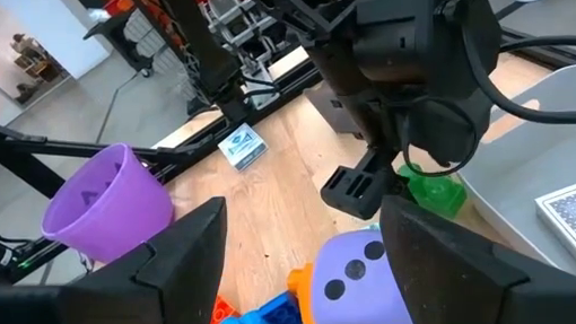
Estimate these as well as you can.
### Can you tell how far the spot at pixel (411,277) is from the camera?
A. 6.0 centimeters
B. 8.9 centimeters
B.

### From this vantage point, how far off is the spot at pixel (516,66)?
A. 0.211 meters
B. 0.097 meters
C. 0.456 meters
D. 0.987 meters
C.

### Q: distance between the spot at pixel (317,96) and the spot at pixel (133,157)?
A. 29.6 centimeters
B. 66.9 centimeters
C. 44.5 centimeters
A.

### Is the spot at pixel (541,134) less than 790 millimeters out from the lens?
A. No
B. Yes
B.

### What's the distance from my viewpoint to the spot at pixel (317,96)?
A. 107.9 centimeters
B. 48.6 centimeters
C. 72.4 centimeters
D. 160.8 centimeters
B.

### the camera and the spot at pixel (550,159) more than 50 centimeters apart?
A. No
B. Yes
A.

